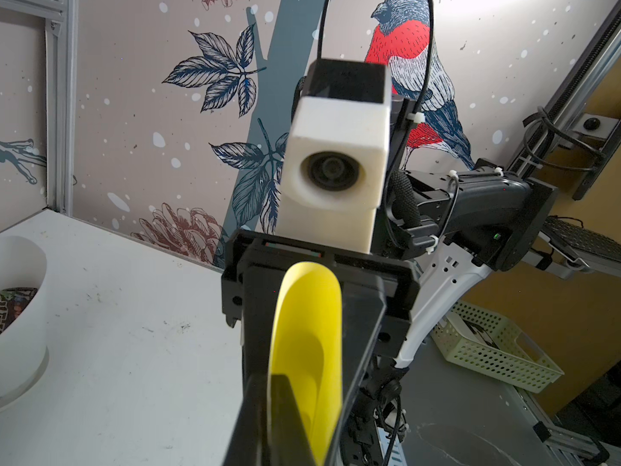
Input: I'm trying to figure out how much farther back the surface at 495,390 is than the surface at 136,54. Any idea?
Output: About 0.233m
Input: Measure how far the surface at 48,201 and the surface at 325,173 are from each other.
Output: About 0.883m
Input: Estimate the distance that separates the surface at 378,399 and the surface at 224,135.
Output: About 0.584m
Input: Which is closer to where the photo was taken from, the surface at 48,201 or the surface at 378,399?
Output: The surface at 378,399
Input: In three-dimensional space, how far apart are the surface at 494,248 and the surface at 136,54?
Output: About 0.739m
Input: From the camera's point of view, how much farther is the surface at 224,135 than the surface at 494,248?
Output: About 0.217m
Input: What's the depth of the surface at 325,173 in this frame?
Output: About 0.112m
